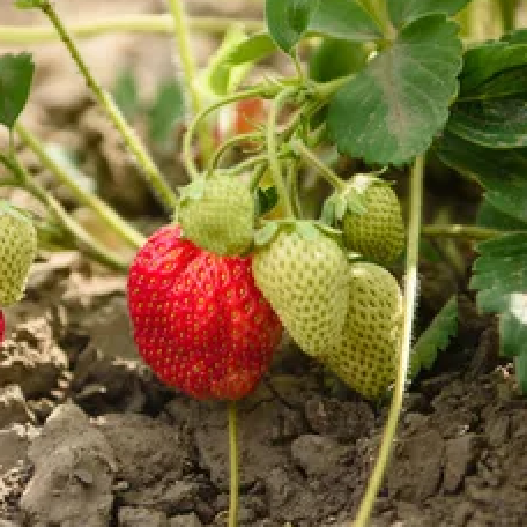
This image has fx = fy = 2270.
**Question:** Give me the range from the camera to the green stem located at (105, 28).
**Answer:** Its depth is about 23.0 in.

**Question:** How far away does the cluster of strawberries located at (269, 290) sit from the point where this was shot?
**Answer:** It's about 18.1 in away.

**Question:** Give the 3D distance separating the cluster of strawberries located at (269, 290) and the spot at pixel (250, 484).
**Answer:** About 2.0 in, straight-line.

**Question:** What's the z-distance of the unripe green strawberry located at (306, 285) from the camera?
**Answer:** Around 17.8 in.

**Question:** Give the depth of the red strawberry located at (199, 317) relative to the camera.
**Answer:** Roughly 18.5 in from the viewpoint.

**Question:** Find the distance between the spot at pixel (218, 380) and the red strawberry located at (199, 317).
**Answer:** About 0.7 in.

